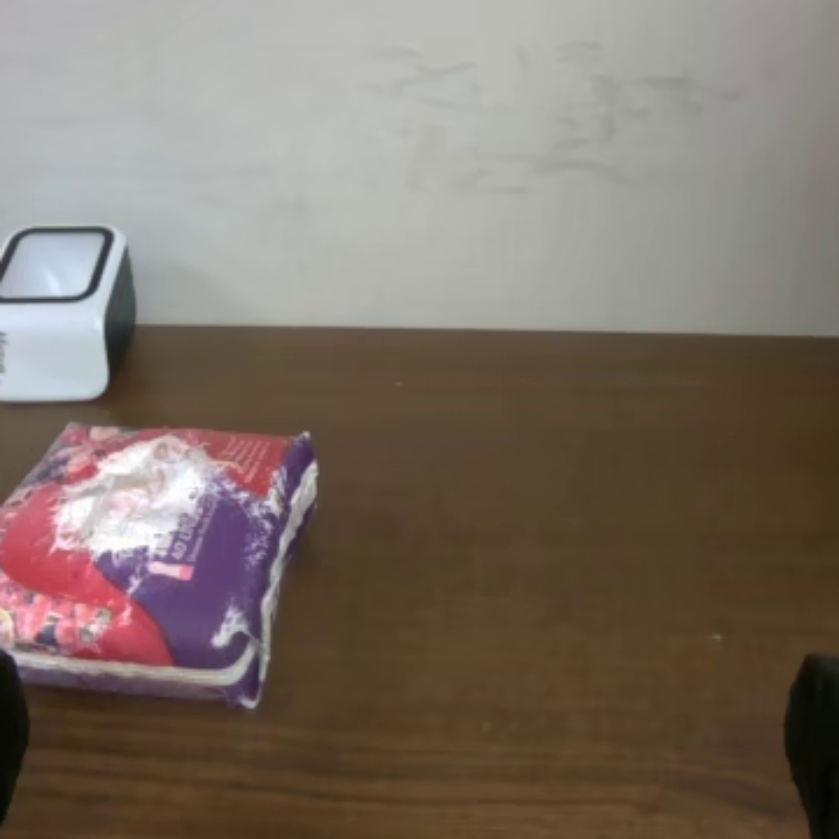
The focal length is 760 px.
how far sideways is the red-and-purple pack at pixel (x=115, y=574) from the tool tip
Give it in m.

left 0.104 m

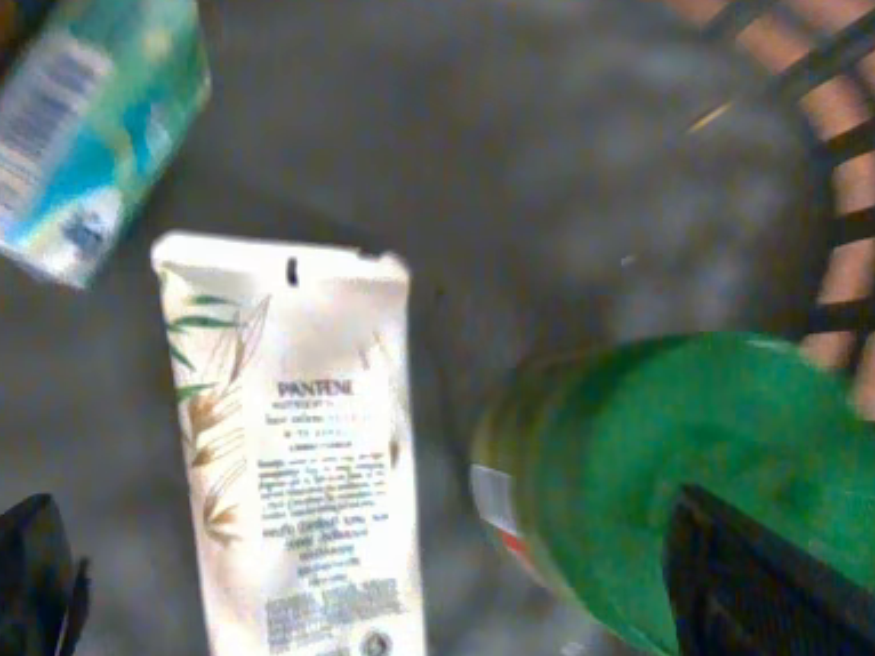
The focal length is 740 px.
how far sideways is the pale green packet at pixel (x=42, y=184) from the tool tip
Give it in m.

left 0.073 m

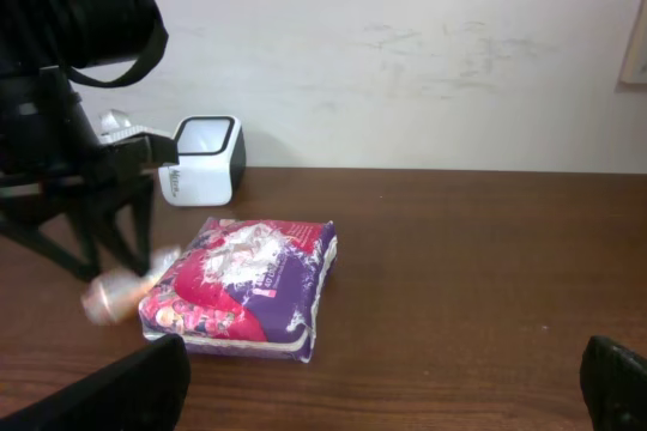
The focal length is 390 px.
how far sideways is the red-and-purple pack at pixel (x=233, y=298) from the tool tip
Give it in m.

left 0.105 m

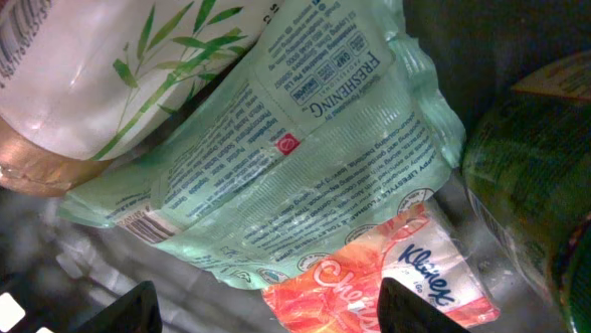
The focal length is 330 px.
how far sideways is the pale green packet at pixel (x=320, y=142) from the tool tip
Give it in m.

right 0.014 m

